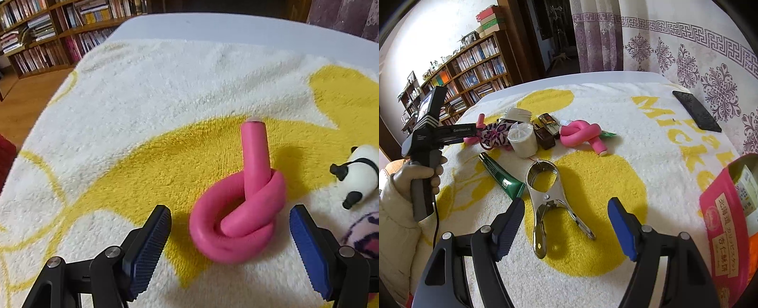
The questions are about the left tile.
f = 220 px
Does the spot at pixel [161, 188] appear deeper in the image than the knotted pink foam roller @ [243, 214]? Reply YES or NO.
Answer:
YES
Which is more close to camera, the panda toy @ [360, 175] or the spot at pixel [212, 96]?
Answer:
The panda toy @ [360, 175].
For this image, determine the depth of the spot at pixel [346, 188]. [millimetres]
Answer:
I'd estimate 110 mm.
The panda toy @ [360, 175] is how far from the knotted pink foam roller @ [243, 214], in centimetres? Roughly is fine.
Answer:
They're about 8 cm apart.
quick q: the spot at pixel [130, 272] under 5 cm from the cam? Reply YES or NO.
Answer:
NO
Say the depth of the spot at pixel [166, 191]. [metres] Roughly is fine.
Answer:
Roughly 0.14 m.
